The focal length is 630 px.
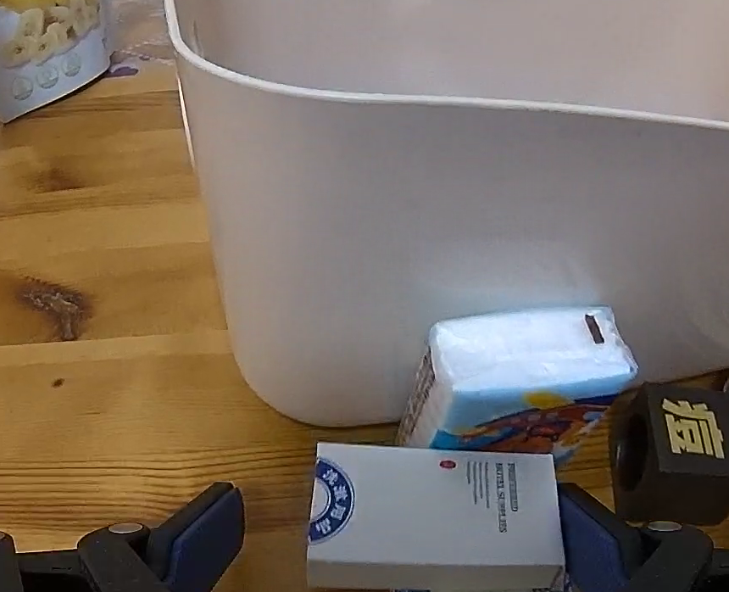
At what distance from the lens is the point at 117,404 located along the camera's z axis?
0.643ft

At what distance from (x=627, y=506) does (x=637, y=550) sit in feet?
0.280

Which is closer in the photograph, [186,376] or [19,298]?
[186,376]

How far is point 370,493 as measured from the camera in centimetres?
14.2

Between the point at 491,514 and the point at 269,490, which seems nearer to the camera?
the point at 491,514

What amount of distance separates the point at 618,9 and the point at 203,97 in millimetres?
278

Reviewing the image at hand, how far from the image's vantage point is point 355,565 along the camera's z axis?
0.131 m

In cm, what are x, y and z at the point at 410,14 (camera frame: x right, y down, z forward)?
(2.1, -13.7, 28.6)

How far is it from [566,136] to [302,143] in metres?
0.048

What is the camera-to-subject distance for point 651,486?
6.34 inches

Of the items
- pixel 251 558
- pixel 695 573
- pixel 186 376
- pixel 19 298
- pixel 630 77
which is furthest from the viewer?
pixel 630 77

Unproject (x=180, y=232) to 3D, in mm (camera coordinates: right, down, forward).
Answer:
(-77, -27, 257)

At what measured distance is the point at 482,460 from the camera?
146 mm

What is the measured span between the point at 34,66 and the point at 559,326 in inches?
12.87

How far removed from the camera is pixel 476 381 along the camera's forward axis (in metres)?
0.132

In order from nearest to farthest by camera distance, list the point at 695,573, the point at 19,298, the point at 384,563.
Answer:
1. the point at 695,573
2. the point at 384,563
3. the point at 19,298

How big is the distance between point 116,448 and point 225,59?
0.174m

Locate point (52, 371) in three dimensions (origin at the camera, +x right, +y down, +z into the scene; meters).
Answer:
(-0.110, 0.025, 0.203)

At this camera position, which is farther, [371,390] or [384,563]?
[371,390]

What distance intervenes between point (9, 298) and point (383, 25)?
0.209 meters

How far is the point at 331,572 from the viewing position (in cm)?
13.3

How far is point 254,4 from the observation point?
0.261 m

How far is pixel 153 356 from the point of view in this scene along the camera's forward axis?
0.692 ft
